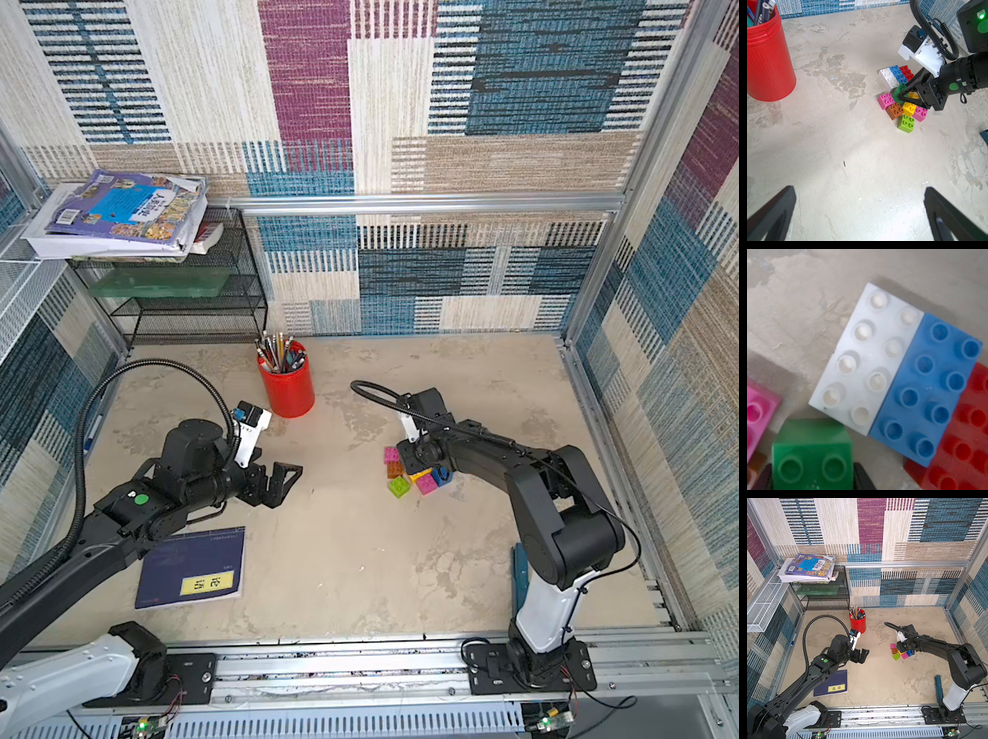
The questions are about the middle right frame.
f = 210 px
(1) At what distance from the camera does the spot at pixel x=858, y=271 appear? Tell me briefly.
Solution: Measured from the camera, the spot at pixel x=858, y=271 is 12.5 cm away.
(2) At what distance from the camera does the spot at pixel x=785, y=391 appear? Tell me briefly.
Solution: Measured from the camera, the spot at pixel x=785, y=391 is 11.5 cm away.
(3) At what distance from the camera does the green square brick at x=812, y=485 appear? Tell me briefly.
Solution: Measured from the camera, the green square brick at x=812, y=485 is 8.3 cm away.
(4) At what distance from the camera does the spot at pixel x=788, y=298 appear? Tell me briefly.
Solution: Measured from the camera, the spot at pixel x=788, y=298 is 11.5 cm away.
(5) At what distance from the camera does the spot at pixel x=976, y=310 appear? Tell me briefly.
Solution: Measured from the camera, the spot at pixel x=976, y=310 is 14.3 cm away.
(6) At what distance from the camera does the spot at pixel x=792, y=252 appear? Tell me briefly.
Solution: Measured from the camera, the spot at pixel x=792, y=252 is 11.5 cm away.
